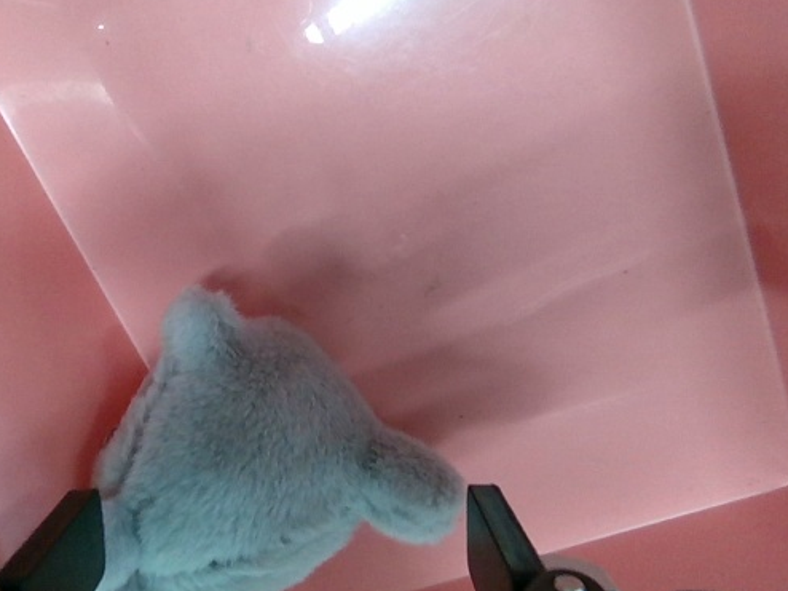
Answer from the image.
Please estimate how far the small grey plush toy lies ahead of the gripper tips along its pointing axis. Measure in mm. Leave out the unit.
11
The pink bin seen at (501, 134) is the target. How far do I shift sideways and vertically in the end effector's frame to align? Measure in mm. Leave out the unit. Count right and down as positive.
[69, -100]
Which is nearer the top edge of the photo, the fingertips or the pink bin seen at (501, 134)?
the pink bin seen at (501, 134)
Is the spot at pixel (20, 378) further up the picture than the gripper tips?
yes
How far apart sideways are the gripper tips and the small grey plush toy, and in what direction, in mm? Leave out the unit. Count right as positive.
-12
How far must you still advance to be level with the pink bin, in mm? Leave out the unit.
50
